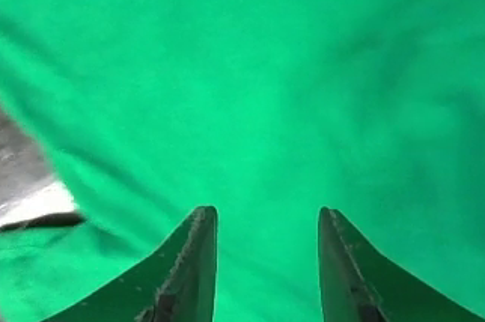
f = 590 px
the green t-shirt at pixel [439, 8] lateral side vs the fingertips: right
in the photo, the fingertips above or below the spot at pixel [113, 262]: above
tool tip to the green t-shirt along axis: 0.074 m
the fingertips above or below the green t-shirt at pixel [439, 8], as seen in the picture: below
